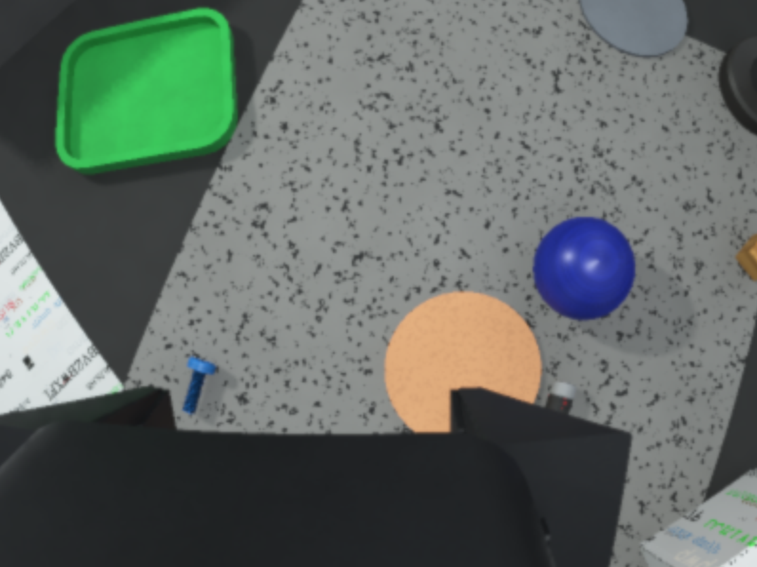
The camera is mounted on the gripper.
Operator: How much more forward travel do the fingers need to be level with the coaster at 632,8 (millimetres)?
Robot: 355 mm
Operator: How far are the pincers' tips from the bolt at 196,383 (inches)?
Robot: 10.7 in
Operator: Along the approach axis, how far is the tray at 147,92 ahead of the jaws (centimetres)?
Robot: 32.3 cm
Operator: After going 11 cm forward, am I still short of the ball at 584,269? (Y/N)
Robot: Y
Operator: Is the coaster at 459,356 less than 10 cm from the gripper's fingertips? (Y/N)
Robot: N
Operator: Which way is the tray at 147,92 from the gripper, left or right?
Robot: left
